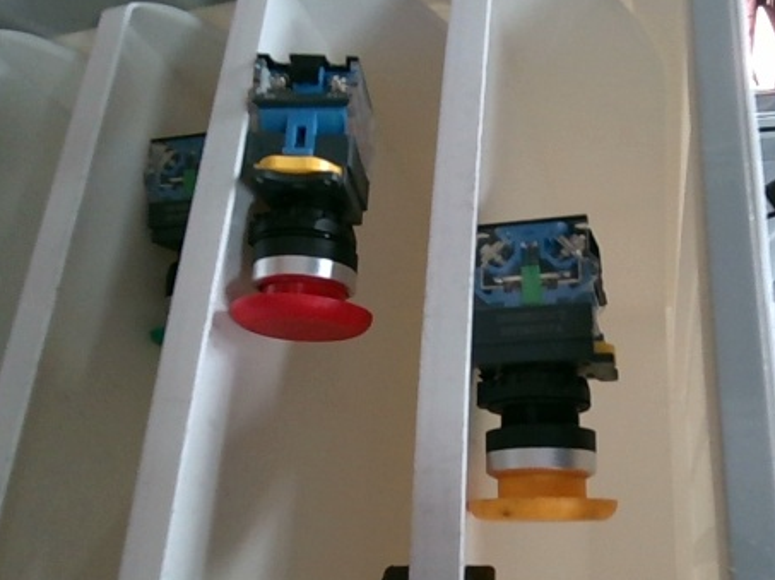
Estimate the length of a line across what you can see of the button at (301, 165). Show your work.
Actual size ≈ 7.9 cm
Edge pixels: (301, 53), (301, 341)
Size in the image = 341 − 53 = 288 px
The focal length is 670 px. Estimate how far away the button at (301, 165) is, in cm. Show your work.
Distance = focal length × actual size ÷ size in the image = 670 × 7.9 ÷ 288 = 18.4 cm
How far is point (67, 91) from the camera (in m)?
0.253
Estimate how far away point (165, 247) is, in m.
0.241
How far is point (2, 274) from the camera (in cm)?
24.0
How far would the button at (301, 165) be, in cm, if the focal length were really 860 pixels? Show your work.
Distance = focal length × actual size ÷ size in the image = 860 × 7.9 ÷ 288 = 23.6 cm
